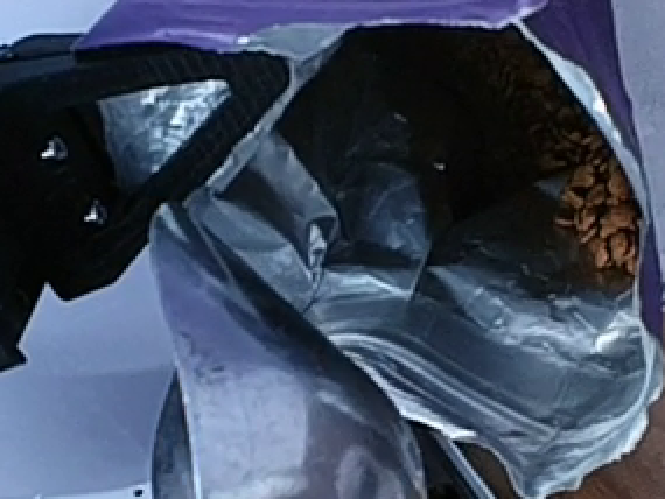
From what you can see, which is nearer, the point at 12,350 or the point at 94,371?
the point at 12,350

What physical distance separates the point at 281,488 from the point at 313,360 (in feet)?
0.07

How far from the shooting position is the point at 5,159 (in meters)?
0.19

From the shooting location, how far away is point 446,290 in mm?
232

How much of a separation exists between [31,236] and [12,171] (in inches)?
0.75

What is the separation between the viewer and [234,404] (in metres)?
0.10

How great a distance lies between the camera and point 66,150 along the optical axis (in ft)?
0.65

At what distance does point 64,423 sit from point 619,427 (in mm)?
550

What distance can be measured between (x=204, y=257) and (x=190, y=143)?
0.303 ft

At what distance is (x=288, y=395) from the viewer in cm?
10.0

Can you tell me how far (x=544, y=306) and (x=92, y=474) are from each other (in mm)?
546

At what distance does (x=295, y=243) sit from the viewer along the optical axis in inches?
9.89

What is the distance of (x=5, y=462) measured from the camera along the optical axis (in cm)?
62.9

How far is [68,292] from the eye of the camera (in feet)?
0.69

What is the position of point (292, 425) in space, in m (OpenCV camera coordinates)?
(-0.005, 0.022, 0.098)

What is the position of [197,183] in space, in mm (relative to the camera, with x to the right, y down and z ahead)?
(-36, -18, 208)

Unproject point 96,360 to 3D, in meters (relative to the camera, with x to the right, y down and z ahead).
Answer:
(-0.189, 0.090, 0.615)

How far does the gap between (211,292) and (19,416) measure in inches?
22.58

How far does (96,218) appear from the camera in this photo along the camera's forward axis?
0.20 m
